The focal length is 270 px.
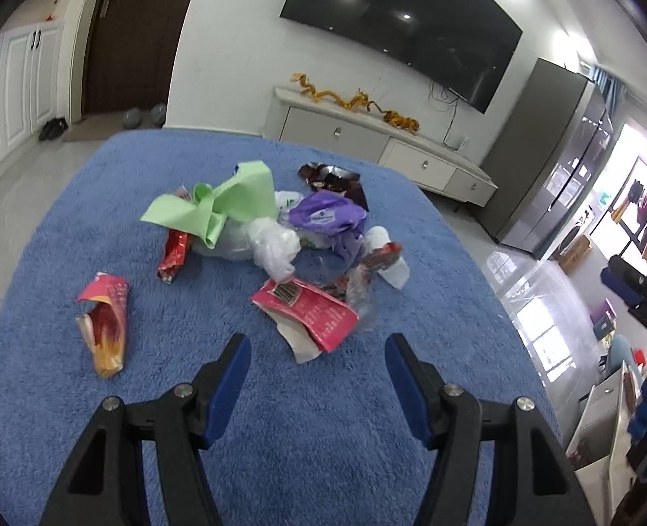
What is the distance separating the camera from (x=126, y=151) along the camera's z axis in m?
0.298

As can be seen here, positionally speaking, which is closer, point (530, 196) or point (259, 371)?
point (259, 371)

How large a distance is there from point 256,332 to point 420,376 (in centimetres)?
13.9

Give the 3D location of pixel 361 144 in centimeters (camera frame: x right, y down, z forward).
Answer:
(20.6, -63.8, 132.4)

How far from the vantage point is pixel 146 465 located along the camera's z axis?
93 millimetres

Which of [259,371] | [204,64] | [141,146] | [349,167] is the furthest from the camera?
[204,64]

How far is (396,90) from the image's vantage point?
53.42 inches

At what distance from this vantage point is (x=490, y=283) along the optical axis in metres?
1.397

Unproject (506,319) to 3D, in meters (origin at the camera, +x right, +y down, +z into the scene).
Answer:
(0.274, 0.083, 0.323)

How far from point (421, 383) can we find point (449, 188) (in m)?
1.946

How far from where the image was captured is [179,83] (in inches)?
40.74

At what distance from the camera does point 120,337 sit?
129 mm

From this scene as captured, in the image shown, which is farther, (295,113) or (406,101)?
(406,101)

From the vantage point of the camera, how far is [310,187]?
1.191 feet

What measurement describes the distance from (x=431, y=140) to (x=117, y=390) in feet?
6.695

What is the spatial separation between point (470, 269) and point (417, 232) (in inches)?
4.19

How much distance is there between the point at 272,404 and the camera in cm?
16.1

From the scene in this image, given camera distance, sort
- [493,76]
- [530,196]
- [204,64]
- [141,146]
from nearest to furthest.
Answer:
[141,146]
[204,64]
[493,76]
[530,196]

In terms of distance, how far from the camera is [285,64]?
1.126 metres

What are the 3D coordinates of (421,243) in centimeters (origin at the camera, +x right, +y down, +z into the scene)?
(14.4, -2.9, 37.3)

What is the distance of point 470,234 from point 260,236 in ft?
6.458

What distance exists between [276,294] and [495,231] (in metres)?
2.252

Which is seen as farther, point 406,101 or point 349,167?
point 406,101
